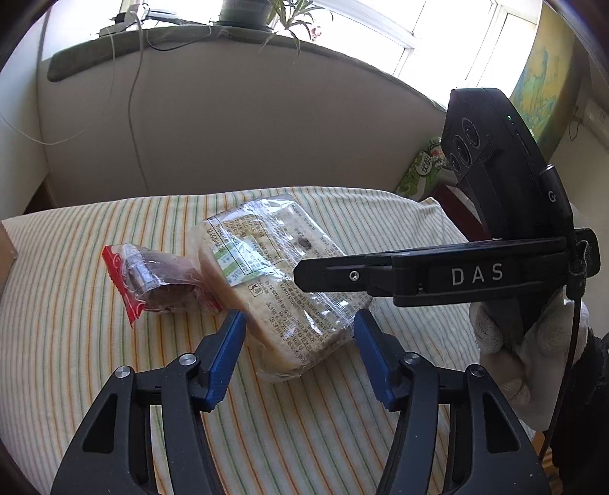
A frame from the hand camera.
* **the bread pack @ x=281, y=289 → the small red-edged snack bag @ x=152, y=281 length:** 67 millimetres
* **the small red-edged snack bag @ x=152, y=281 depth from viewpoint:** 94 millimetres
* **pixel x=183, y=208 distance from viewpoint:** 198 millimetres
* **pixel x=258, y=406 distance from lens:** 117 millimetres
* **pixel x=472, y=147 depth value:** 91 millimetres
* **closer to viewer pixel x=416, y=68 vs pixel x=283, y=415:** pixel x=283, y=415
* **distance pixel x=283, y=415 to pixel x=416, y=68:** 1908 millimetres
